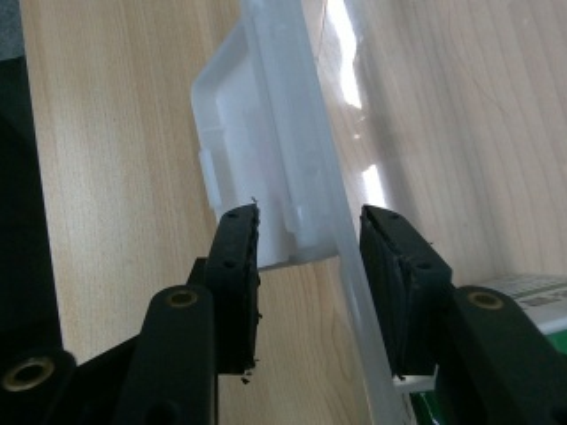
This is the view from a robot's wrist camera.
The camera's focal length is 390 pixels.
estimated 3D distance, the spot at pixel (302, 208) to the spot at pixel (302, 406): 13.0 cm
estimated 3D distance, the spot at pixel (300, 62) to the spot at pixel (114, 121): 14.2 cm
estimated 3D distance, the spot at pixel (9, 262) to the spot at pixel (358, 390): 19.3 cm
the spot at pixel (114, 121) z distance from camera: 18.3 cm
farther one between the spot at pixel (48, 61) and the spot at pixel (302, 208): The spot at pixel (48, 61)
